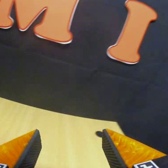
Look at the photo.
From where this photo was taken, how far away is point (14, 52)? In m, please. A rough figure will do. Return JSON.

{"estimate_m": 0.51}

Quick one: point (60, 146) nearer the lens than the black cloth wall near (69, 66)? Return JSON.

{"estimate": true}

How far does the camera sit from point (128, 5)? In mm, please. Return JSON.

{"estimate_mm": 466}

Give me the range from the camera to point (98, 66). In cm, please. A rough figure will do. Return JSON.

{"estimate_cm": 57}

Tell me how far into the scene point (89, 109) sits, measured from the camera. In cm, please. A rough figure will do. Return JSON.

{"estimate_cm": 68}

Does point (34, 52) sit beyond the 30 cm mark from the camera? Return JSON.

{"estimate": true}

